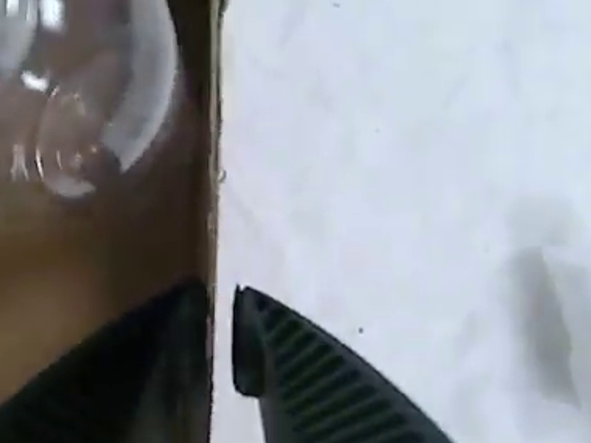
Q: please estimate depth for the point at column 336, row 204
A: 17 cm.
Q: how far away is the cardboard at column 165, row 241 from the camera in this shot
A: It's about 16 cm away.
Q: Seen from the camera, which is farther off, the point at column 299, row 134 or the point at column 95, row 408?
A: The more distant is the point at column 299, row 134.
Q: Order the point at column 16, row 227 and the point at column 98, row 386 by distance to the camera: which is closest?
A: It looks like the point at column 98, row 386 is nearer.
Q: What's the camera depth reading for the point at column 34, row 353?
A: I'd say 15 cm.
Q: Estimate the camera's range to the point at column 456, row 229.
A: Estimated at 17 cm.
